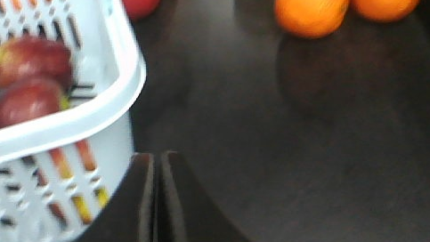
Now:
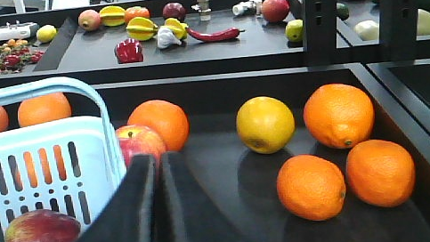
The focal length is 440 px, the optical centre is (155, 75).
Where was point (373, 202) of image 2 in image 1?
[375, 16]
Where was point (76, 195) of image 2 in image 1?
[64, 18]
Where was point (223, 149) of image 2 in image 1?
out of view
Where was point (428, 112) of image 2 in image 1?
out of view
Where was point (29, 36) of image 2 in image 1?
out of view
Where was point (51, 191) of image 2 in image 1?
[37, 15]
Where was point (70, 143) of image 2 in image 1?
out of view
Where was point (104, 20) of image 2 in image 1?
out of view
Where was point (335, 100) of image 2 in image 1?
out of view
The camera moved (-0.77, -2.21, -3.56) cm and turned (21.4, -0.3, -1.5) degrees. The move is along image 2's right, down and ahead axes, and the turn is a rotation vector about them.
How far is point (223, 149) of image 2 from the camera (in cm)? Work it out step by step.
Match in image 1: out of view, so can't triangulate
Depth ~ 69.3 cm
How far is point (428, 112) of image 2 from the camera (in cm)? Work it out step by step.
Match in image 1: out of view, so can't triangulate
Depth ~ 59.4 cm
